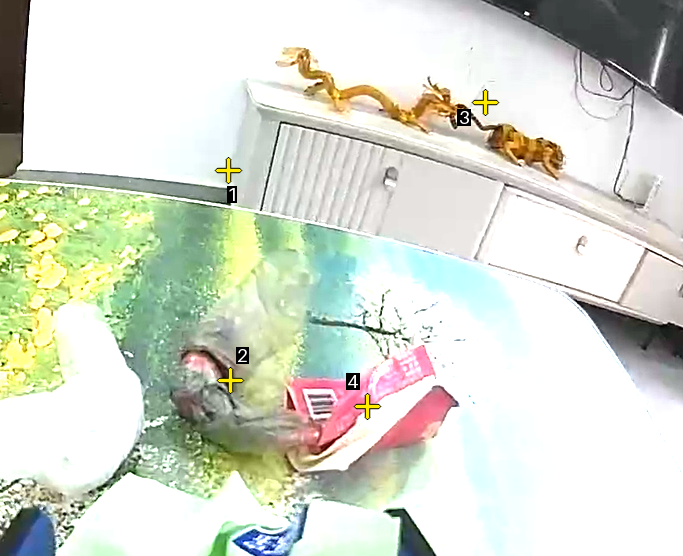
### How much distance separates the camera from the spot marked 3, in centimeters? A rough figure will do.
146

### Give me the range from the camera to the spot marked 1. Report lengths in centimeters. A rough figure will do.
142

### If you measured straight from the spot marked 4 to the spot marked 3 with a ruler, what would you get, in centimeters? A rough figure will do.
145

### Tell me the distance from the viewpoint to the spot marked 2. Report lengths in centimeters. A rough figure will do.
20

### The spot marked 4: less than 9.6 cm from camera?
no

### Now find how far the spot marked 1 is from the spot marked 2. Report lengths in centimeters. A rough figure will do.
130

